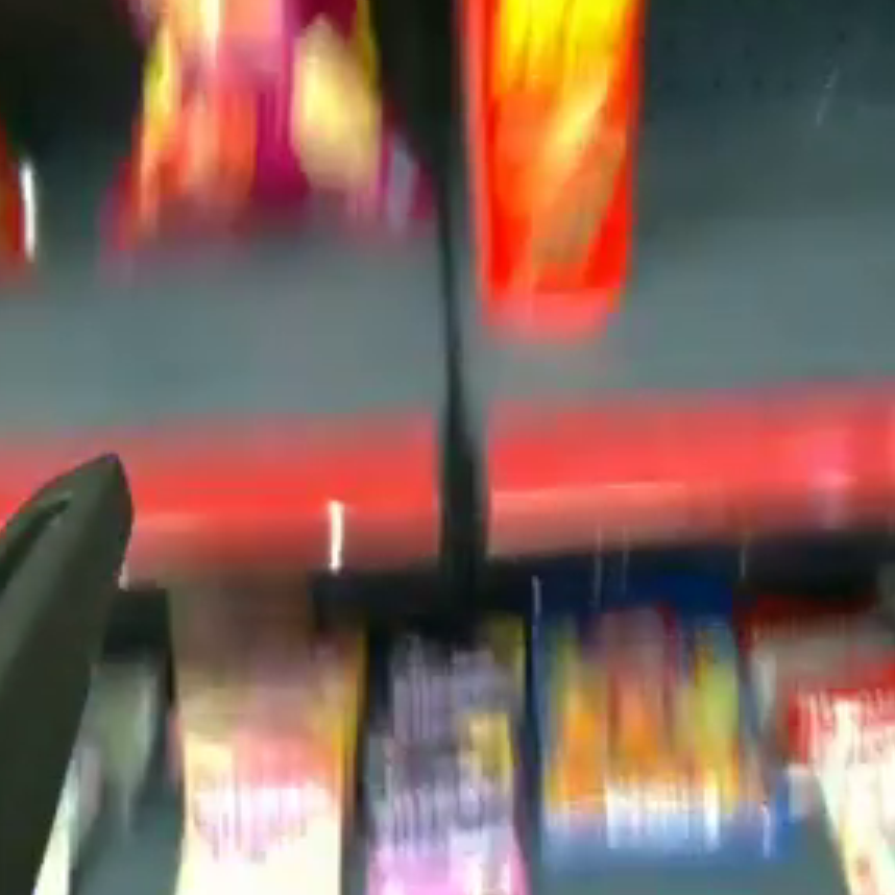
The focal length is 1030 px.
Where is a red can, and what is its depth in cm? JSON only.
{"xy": [549, 136], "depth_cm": 38.7}
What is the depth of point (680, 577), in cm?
82.4
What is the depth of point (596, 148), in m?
0.390
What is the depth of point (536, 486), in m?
0.383
